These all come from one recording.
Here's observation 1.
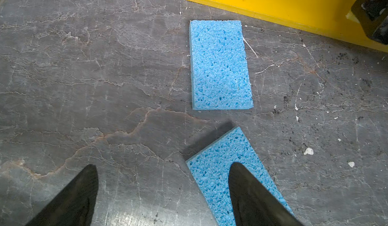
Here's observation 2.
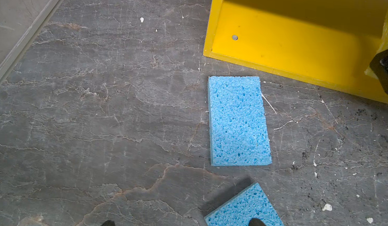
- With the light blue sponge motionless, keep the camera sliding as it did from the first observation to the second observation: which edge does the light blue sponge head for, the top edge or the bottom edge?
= the bottom edge
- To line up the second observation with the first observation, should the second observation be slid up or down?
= up
